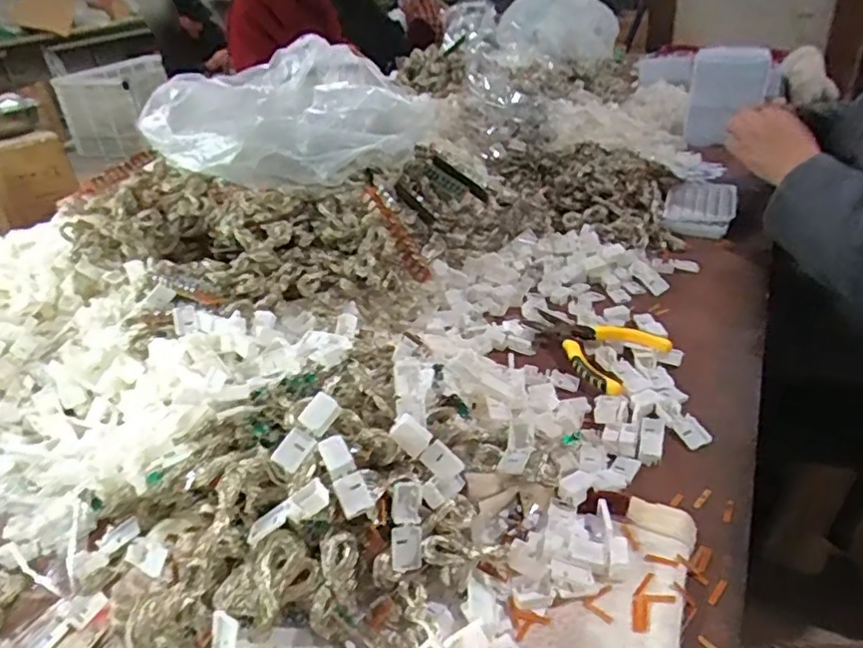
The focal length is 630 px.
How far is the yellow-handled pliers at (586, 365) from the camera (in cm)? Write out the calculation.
Edges: (521, 322), (672, 344)
Physical span across the line of sight ≈ 16.0 cm
Apparent span = √((672 − 521)² + (344 − 322)²) = 153 px
Distance from the camera = focal length × physical span ÷ apparent span = 630 × 16.0 ÷ 153 = 65.9 cm
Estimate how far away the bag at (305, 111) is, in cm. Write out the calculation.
Edges: (138, 129), (435, 101)
Physical span across the line of sight ≈ 39.4 cm
Apparent span = √((435 − 138)² + (129 − 101)²) = 298 px
Distance from the camera = focal length × physical span ÷ apparent span = 630 × 39.4 ÷ 298 = 83.3 cm
